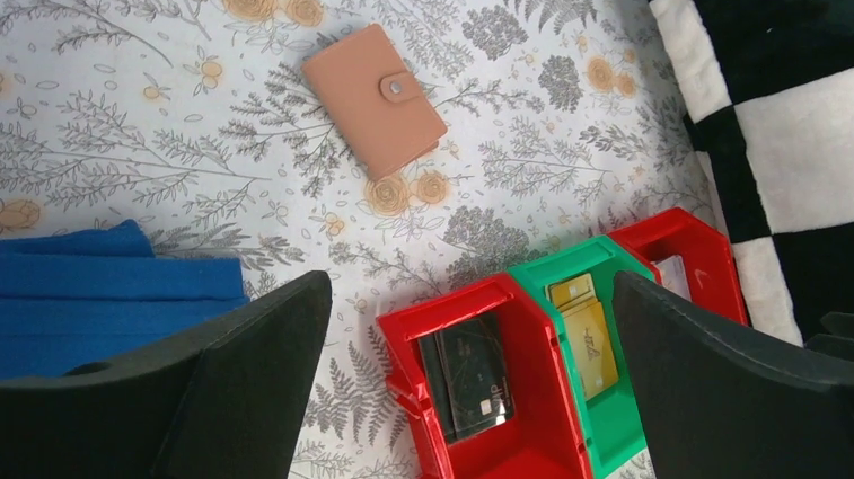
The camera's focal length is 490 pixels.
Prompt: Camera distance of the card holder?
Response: 38.1 cm

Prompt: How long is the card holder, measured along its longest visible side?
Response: 10.6 cm

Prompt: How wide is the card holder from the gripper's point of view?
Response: 7.4 cm

